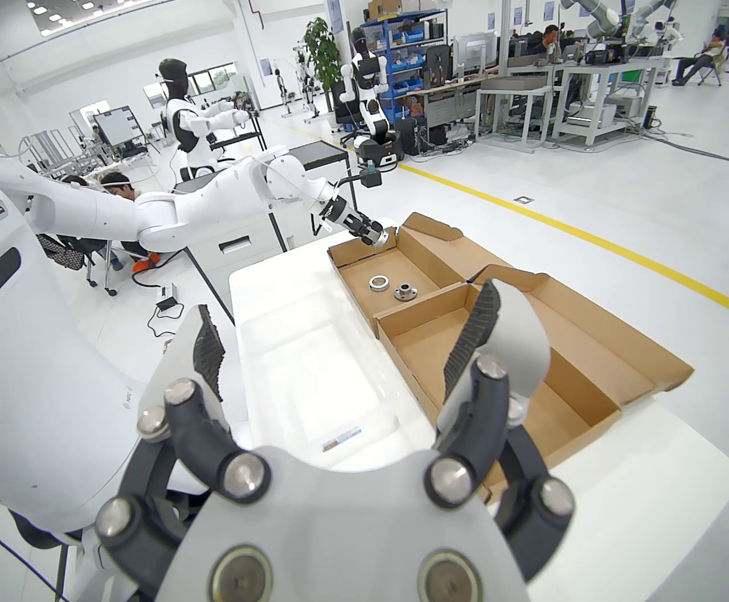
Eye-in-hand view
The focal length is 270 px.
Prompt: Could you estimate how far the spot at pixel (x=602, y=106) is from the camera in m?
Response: 2.9 meters

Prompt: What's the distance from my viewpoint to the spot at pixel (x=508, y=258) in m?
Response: 1.9 meters

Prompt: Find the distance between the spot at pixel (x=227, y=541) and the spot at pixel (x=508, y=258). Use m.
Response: 2.2 meters

